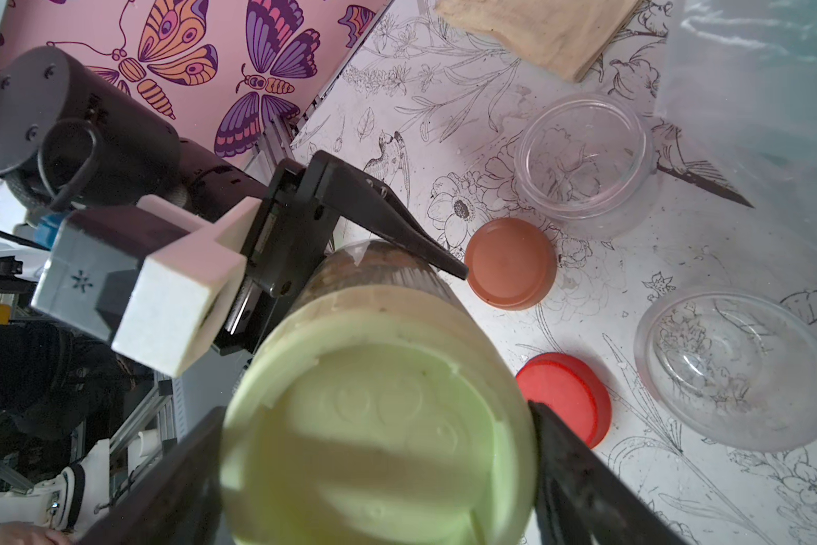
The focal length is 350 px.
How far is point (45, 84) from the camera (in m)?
0.16
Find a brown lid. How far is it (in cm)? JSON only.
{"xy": [510, 263], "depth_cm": 33.2}
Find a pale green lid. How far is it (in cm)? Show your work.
Pixel: (372, 435)
Edge pixels: (227, 415), (528, 415)
Span in pixels = 528 - 227 = 301 px
Physical span ≈ 6.8 cm
Distance from the camera = focal length × physical span / span in pixels = 350 × 6.8 / 301 = 7.9 cm
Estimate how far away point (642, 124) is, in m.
0.21
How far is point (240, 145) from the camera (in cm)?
70.9
